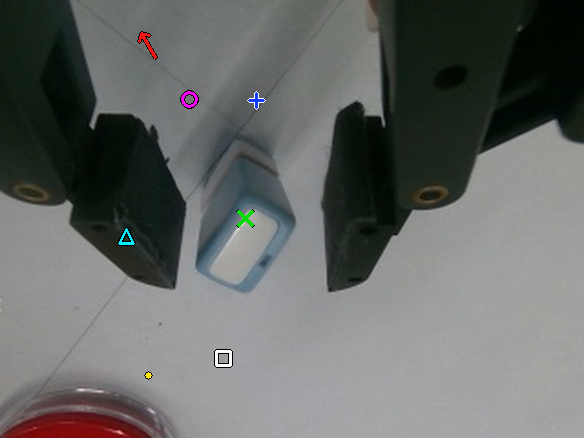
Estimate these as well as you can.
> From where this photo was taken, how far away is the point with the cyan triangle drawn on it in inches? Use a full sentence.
The depth of the point with the cyan triangle drawn on it is 3.1 in.
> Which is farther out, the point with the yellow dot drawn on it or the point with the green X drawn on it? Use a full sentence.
Comparing the point with the yellow dot drawn on it with the point with the green X drawn on it, the object at greater depth is the point with the yellow dot drawn on it.
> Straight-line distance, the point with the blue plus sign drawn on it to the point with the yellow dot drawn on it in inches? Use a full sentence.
The direct distance between the point with the blue plus sign drawn on it and the point with the yellow dot drawn on it works out to 4.7 in.
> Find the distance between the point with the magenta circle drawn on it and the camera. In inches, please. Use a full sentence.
Relative to the camera, the point with the magenta circle drawn on it sits at a depth of 5.0 in.
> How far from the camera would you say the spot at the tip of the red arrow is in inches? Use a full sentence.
The spot at the tip of the red arrow sits 4.6 in from the camera.
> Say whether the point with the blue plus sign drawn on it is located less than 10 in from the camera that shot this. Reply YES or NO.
YES.
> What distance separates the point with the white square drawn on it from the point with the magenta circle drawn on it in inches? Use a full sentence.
A string stretched from the point with the white square drawn on it to the point with the magenta circle drawn on it would measure 4.2 in.
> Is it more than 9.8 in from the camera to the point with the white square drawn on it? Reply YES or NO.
NO.
